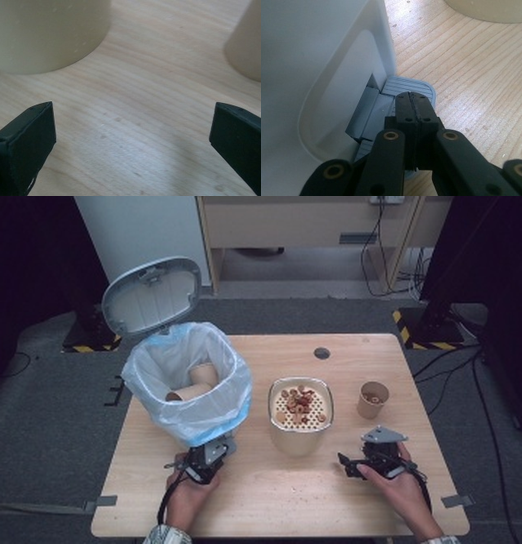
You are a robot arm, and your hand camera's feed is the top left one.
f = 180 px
Give me the range from the camera to the paper cup located at (x=259, y=42). (Unit: cm) Leave out the unit. -> 13.2
Give me the range from the camera to pixel (x=174, y=155). (Unit: cm) Leave out the unit. -> 11.7
Give me the range from the camera to pixel (x=88, y=133). (Unit: cm) Leave out the unit. -> 11.9
Give me the range from the camera to pixel (x=77, y=56). (Unit: cm) Leave out the unit. -> 14.3
Give me the range from the camera to pixel (x=254, y=50). (Unit: cm) Leave out the unit. -> 13.8
Give me the range from the camera to pixel (x=224, y=74). (Unit: cm) Leave out the unit. -> 15.5
Work out how far pixel (x=177, y=185) is from the camera's viewpoint. (Unit: cm) Leave out the unit. -> 10.9
Distance of pixel (x=102, y=50) from the lens, in cm? Leave out the unit. -> 15.7
